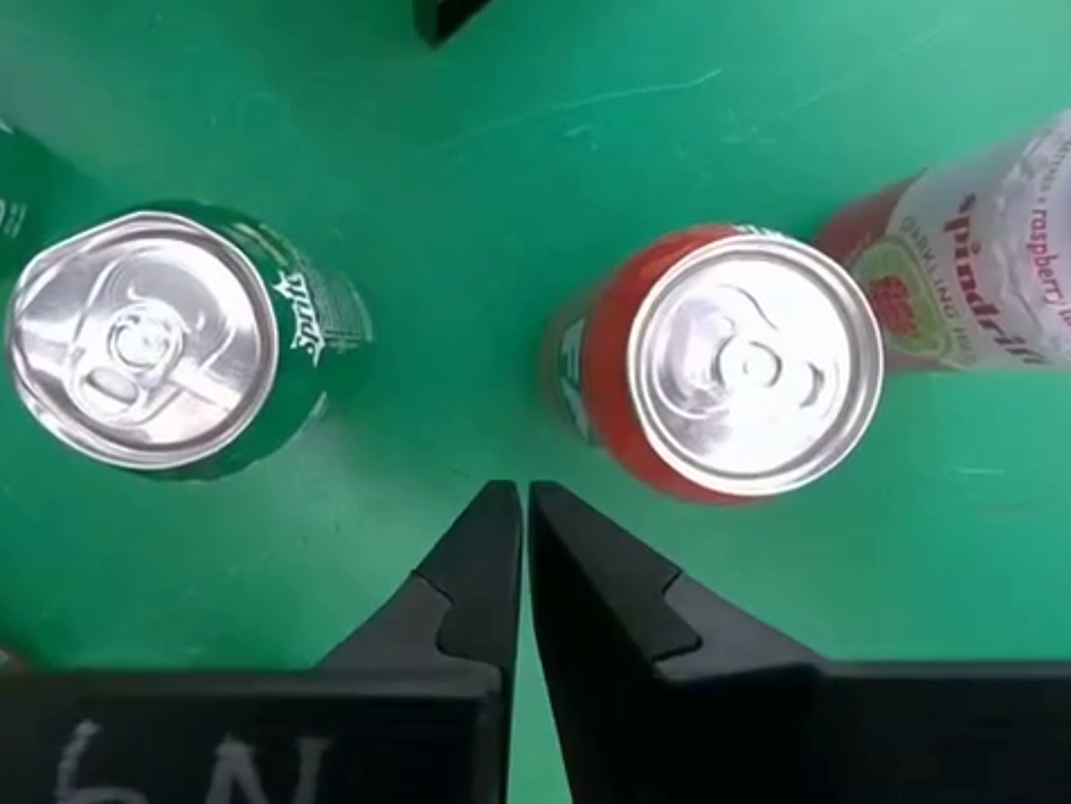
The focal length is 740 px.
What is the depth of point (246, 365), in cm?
14.7
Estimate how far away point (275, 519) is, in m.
0.27
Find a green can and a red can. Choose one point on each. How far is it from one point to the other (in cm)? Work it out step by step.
Green can: at (187, 341), depth ≈ 14.4 cm
Red can: at (712, 365), depth ≈ 15.0 cm
Difference across the image ≈ 10.5 cm
Depth difference = 15.0 - 14.4 = 0.6 cm
Total distance = sqrt(difference across the image^2 + depth difference^2) = sqrt(10.5^2 + 0.6^2) = 10.5 cm
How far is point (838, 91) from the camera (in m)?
0.27
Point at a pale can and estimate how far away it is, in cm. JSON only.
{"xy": [1018, 253], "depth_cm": 16.3}
